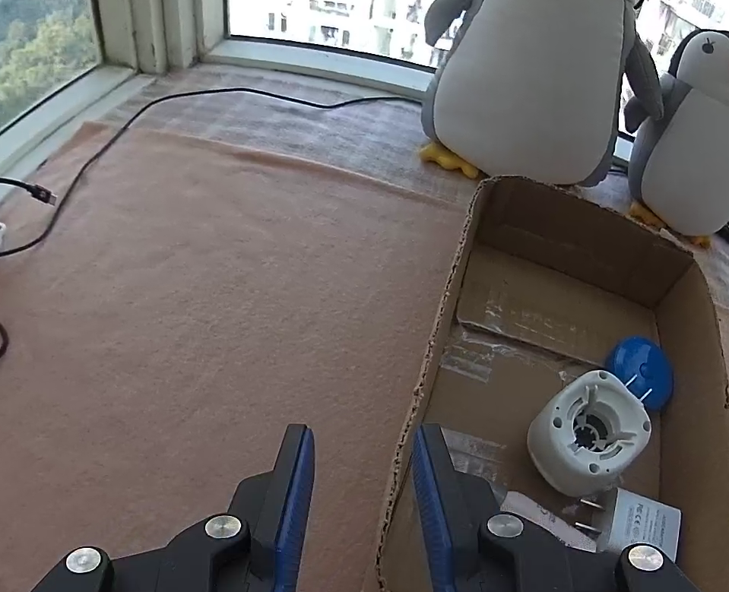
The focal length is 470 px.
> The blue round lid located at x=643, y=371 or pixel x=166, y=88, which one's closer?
the blue round lid located at x=643, y=371
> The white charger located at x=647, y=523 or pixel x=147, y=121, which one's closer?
the white charger located at x=647, y=523
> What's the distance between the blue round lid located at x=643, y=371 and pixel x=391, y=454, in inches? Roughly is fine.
about 7 inches
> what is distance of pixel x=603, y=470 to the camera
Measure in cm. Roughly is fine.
about 18 centimetres
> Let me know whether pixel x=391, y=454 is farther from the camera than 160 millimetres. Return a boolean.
true
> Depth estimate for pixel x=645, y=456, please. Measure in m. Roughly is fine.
about 0.23 metres
